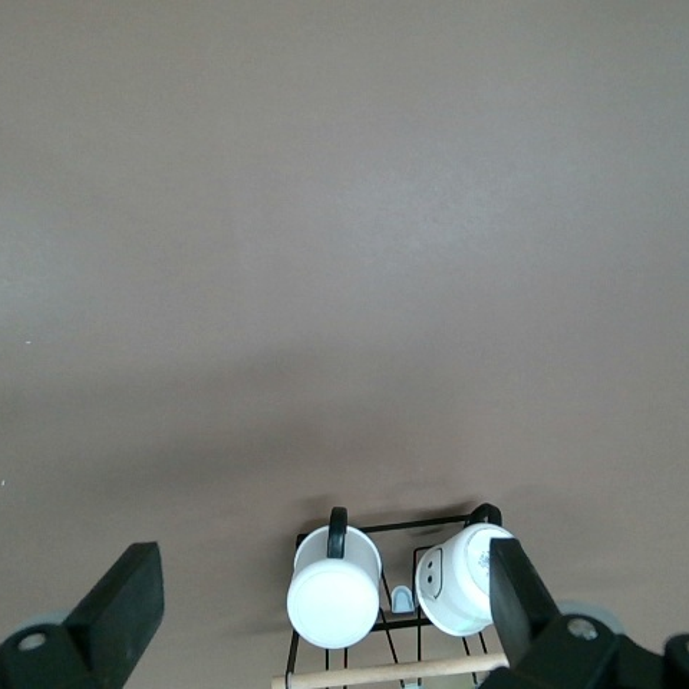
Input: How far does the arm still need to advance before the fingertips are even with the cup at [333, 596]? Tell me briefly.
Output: The cup at [333, 596]: 12.8 inches.
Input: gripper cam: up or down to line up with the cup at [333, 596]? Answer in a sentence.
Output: Move the hand down.
